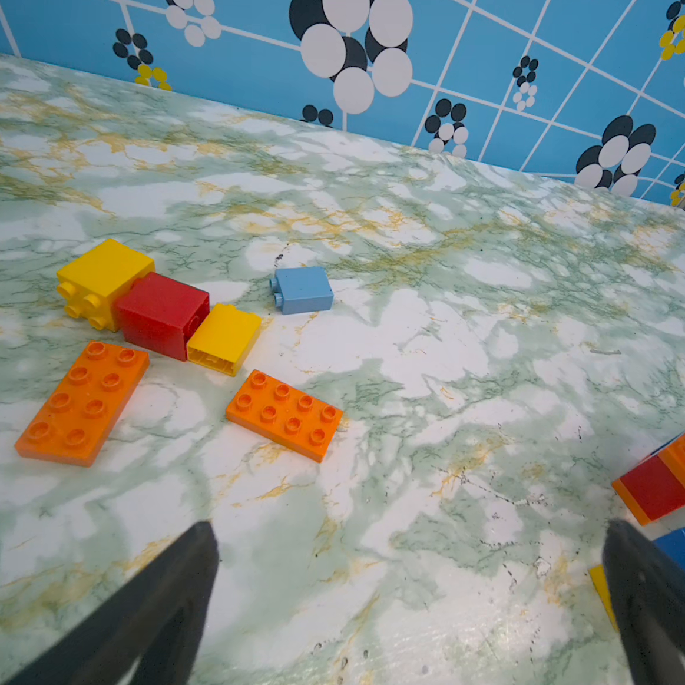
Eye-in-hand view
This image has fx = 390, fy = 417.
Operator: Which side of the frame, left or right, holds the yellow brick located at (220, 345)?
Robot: Left
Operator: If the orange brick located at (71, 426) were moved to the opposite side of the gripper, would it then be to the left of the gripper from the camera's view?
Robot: No
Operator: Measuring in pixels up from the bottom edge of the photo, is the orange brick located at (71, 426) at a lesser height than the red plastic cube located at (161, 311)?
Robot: Yes
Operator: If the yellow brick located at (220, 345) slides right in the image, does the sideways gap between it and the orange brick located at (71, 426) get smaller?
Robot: No
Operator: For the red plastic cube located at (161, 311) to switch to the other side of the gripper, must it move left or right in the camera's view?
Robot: Right
